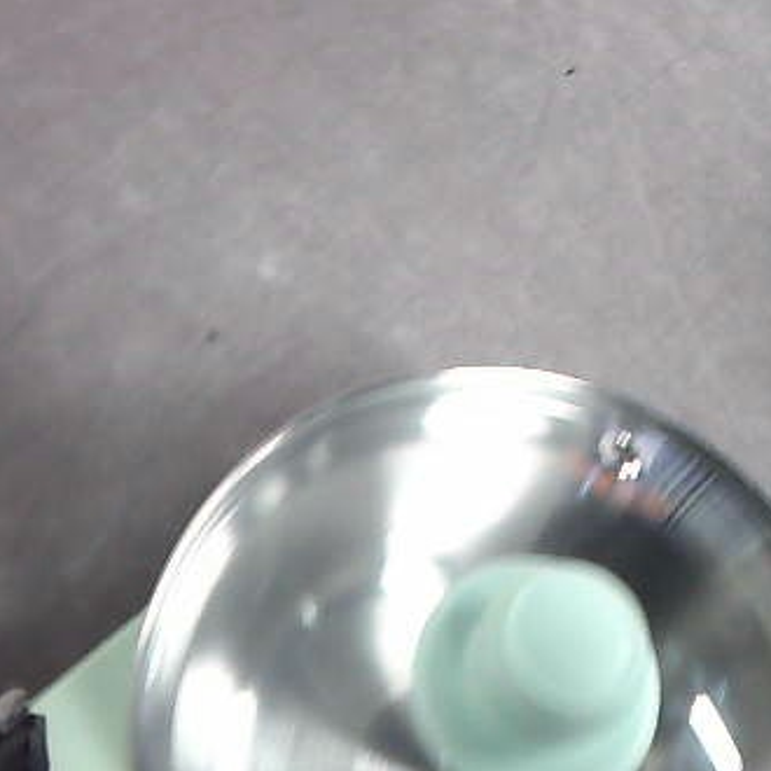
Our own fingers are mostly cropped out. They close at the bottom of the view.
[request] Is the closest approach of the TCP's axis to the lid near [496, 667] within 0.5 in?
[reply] no
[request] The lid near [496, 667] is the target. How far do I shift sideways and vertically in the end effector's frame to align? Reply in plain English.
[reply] Aligning the claw with the lid near [496, 667] in the end effector's frame takes 8 mm right and 24 mm down.
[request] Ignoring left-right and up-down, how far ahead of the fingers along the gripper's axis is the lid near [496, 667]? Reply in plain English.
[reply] In the gripper's forward direction, the gap from the tips to the lid near [496, 667] measures 57 mm.
